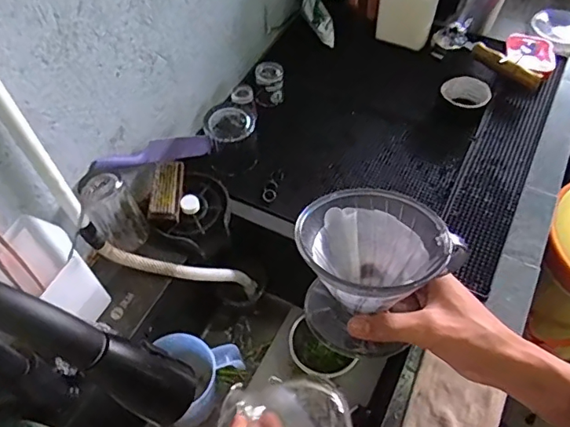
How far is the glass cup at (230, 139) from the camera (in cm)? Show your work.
Endpoints: (228, 101), (228, 176)
Actual span ≈ 12.3 cm
Span in the image = 176 - 101 = 75 px
Focal length ≈ 500 px
Depth = focal length × actual span / span in the image = 500 × 12.3 / 75 = 82.0 cm
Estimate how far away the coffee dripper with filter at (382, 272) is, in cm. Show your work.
Endpoints: (297, 248), (468, 249)
Actual span ≈ 14.0 cm
Span in the image = √((468 - 297)² + (249 - 248)²) = 171 px
Depth = focal length × actual span / span in the image = 500 × 14.0 / 171 = 40.9 cm
